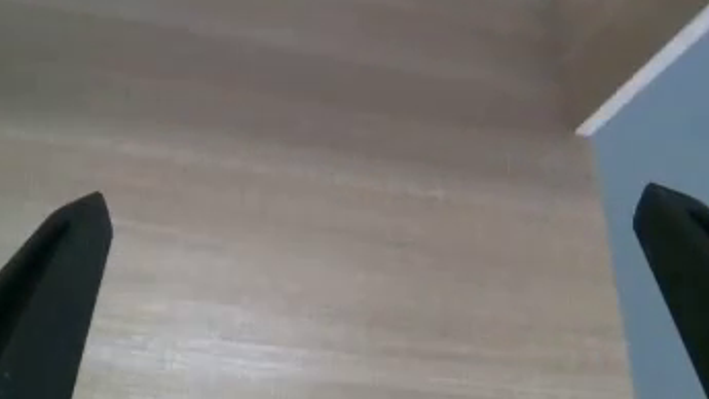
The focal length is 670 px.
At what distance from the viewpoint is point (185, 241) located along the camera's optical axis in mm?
402

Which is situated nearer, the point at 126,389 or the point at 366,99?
the point at 126,389

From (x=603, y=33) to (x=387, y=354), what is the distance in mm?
297

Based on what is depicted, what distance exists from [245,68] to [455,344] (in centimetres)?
23.8

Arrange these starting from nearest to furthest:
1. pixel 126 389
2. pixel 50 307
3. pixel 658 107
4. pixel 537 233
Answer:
1. pixel 50 307
2. pixel 126 389
3. pixel 537 233
4. pixel 658 107

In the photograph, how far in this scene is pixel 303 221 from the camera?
0.432 metres

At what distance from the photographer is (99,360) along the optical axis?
353 millimetres

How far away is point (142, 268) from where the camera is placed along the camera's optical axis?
385 mm

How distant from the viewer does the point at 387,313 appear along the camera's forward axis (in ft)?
1.377

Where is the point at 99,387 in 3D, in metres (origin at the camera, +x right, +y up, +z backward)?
(-0.136, -0.101, -0.346)

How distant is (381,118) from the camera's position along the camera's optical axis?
0.493 metres

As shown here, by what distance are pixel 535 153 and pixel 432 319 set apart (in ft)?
0.554

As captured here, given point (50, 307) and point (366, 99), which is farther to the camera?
point (366, 99)

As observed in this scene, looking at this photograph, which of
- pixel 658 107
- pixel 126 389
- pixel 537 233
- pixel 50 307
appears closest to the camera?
pixel 50 307

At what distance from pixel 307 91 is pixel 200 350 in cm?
20.4

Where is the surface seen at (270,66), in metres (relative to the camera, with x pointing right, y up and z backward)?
(-0.060, 0.094, -0.485)

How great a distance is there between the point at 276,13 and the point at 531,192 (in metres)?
0.232

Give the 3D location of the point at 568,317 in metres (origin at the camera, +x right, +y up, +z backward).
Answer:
(0.146, -0.081, -0.458)

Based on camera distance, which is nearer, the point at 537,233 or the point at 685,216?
the point at 685,216

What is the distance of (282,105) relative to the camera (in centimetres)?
47.1

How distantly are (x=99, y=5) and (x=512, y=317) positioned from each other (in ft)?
1.163

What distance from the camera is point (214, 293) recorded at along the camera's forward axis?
0.392m

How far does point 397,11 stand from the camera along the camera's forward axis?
0.550 meters
